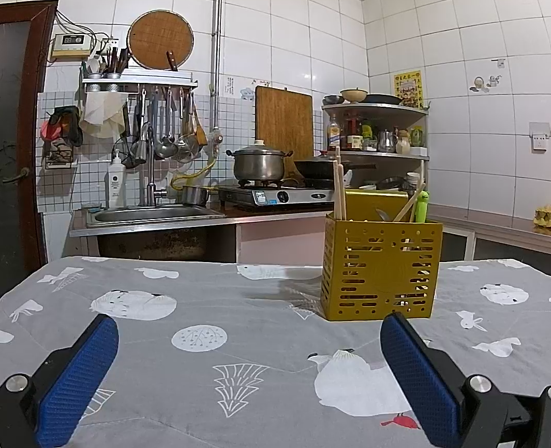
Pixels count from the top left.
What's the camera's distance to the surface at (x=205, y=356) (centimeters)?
The surface at (x=205, y=356) sits about 29.9 cm away.
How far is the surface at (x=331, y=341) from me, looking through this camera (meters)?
Roughly 0.345 m from the viewpoint.
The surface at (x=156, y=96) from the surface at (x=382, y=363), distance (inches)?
Best guess: 61.7 in.
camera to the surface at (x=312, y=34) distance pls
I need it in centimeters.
Approximately 200.7 cm.
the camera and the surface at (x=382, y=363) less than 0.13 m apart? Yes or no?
no
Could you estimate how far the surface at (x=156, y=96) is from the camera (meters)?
Close to 1.451 m.
